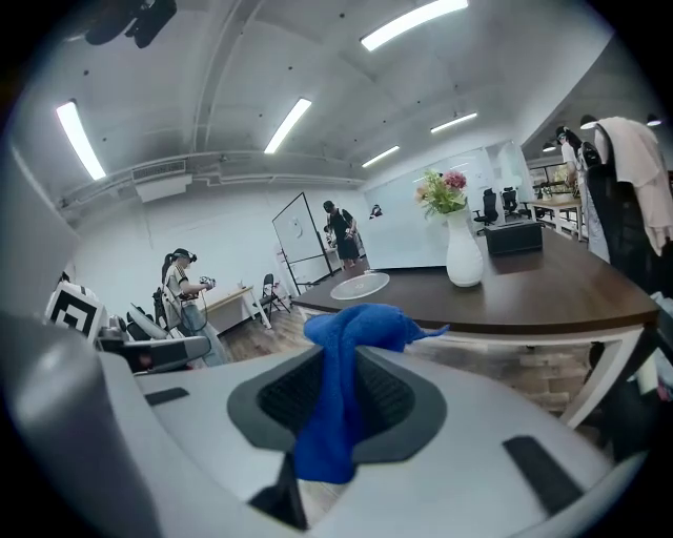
Work out how far the spot at pixel (233, 226) is from the spot at pixel (261, 319). I need it in m.
About 2.05 metres, straight-line.
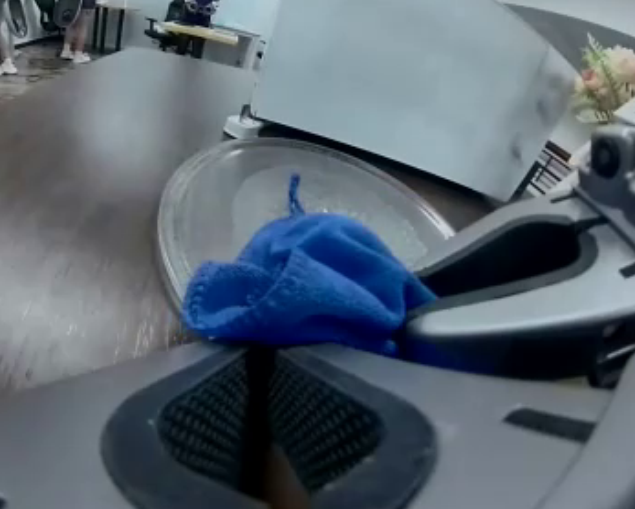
Work out how far the spot at pixel (92, 248) is from the spot at pixel (374, 187). I need it in m.
About 0.26 metres, straight-line.
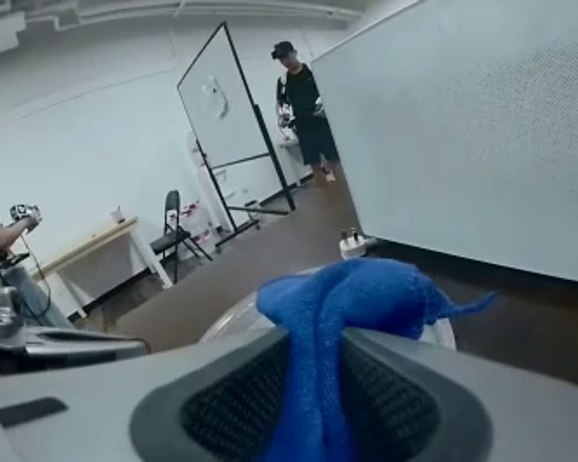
Work out how far the spot at pixel (466, 254) is from the spot at pixel (304, 230). I need it in m.
About 0.32 metres, straight-line.
